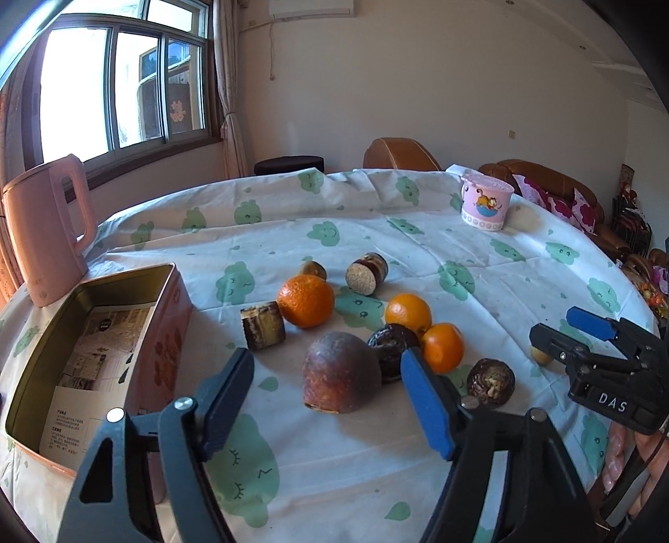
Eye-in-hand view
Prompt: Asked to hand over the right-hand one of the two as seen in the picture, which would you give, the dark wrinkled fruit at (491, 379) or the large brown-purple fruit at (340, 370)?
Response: the dark wrinkled fruit

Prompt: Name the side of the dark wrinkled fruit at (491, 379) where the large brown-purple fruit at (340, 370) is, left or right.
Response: left

